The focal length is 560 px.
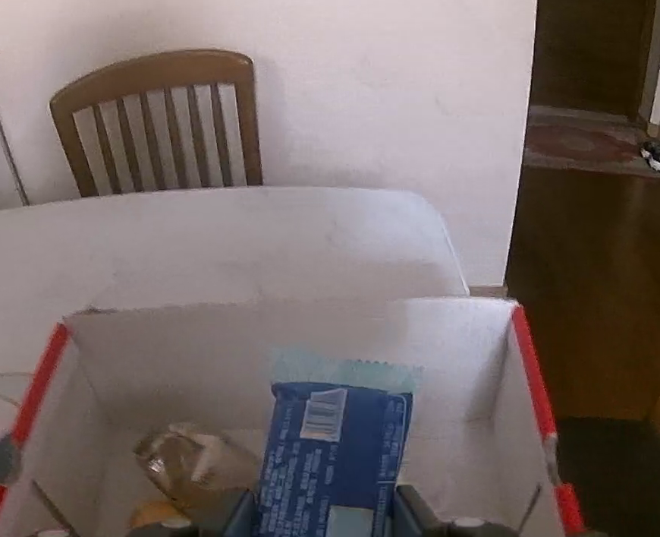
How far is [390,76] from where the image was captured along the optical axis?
1.211 metres

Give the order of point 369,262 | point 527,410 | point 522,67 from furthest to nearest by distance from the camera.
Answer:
point 522,67 → point 369,262 → point 527,410

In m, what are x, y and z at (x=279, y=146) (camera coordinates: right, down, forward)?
(-0.118, -0.291, 1.323)

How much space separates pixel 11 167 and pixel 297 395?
1.478 m

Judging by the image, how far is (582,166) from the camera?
7.597 feet

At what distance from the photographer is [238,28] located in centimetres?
115.1

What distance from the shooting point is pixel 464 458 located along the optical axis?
0.350 meters

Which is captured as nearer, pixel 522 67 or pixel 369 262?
pixel 369 262

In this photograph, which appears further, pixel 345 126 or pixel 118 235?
pixel 345 126

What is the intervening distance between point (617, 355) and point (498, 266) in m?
0.432

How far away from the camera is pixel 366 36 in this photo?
3.804 ft

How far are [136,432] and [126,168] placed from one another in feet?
3.393

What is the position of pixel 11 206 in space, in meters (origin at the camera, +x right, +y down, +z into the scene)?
(-0.845, -0.198, 1.343)

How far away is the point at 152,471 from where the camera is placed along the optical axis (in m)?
0.288

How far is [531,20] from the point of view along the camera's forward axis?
1.104m

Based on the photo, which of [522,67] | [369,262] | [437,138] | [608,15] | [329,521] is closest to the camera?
[329,521]

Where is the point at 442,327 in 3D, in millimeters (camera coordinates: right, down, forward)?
(66, 34, 324)

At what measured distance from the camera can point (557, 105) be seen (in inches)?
108.58

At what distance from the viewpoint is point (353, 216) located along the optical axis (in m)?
0.600

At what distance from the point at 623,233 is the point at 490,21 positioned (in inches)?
46.51

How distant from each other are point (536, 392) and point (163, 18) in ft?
3.821

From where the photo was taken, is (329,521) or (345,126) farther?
(345,126)

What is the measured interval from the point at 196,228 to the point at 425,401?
13.55 inches
